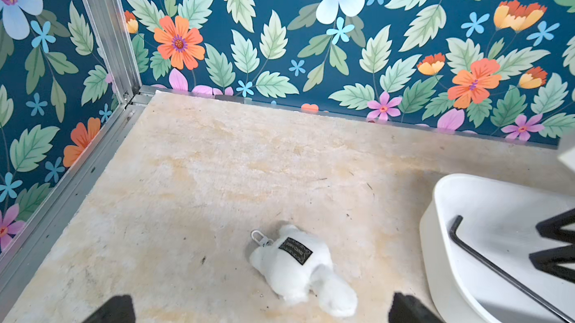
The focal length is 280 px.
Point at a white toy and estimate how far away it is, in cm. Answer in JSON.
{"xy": [295, 272], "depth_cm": 25.4}
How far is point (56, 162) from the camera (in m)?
0.397
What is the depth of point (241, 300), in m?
0.272
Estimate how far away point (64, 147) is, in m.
0.407
